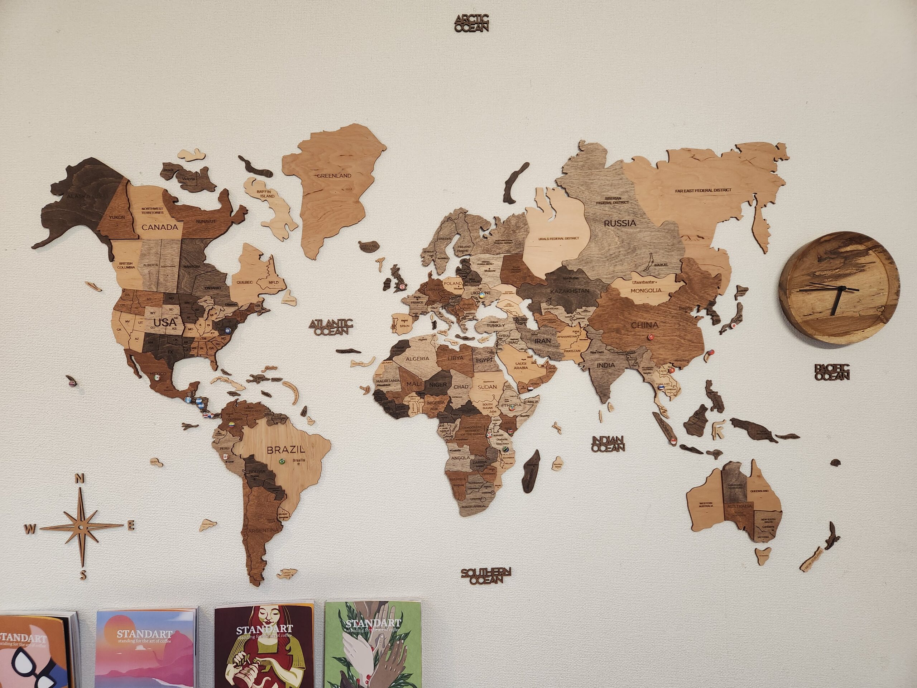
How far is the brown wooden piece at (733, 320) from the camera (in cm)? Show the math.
Edges: (741, 303), (720, 334)
Real span: about 7.0 cm
Apparent span = sqrt((741 - 720)^2 + (334 - 303)^2) = 37 px
Focal length: about 610 px
Depth = focal length * real span / apparent span = 610 * 7.0 / 37 = 115.4 cm
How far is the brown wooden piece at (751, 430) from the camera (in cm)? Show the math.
Edges: (731, 424), (778, 441)
Real span: about 9.2 cm
Apparent span = sqrt((778 - 731)^2 + (441 - 424)^2) = 50 px
Depth = focal length * real span / apparent span = 610 * 9.2 / 50 = 112.2 cm
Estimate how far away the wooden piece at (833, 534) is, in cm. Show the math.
Edges: (832, 522), (827, 549)
Real span: about 5.4 cm
Apparent span = sqrt((832 - 827)^2 + (549 - 522)^2) = 27 px
Depth = focal length * real span / apparent span = 610 * 5.4 / 27 = 122.0 cm
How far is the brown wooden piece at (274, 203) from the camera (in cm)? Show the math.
Edges: (252, 177), (283, 240)
Real span: about 12.9 cm
Apparent span = sqrt((283 - 252)^2 + (240 - 177)^2) = 70 px
Depth = focal length * real span / apparent span = 610 * 12.9 / 70 = 112.4 cm
